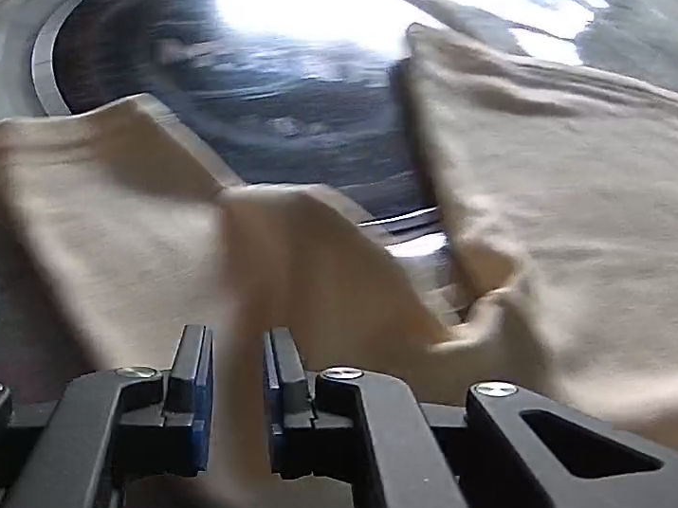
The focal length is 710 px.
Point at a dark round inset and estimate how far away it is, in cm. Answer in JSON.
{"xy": [277, 59], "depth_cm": 35.8}
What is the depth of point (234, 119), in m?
0.313
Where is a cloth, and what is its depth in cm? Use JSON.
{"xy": [661, 268], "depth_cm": 26.9}
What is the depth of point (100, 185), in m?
0.261
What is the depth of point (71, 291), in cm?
21.8
